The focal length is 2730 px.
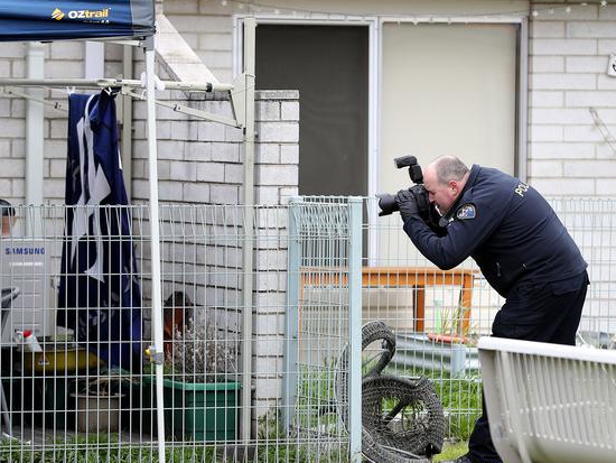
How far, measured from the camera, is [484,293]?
1640 cm

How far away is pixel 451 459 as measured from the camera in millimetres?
14884

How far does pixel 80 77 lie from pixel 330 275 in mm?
5541

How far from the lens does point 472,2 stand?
69.6 ft

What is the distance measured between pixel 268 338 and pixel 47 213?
2.95 metres

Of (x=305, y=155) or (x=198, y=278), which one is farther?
(x=305, y=155)

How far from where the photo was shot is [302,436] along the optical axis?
14223 mm

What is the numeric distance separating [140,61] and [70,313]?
4.88m

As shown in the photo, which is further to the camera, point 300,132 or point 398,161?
point 300,132

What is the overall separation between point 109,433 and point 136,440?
12.0 inches

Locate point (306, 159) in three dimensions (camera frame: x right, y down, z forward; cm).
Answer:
(-1, -55, 2106)

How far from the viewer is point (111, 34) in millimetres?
11998

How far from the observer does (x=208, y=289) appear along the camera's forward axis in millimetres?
15113

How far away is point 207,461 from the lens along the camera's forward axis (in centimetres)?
1396

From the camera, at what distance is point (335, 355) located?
14.2 m

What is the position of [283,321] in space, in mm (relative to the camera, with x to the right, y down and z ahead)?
(-129, 479, 14592)

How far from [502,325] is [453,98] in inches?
304

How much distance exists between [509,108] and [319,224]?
769cm

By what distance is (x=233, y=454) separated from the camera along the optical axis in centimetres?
1402

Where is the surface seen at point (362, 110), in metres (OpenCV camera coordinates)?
(0.42, -0.94, 21.22)

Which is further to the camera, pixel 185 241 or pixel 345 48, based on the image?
pixel 345 48
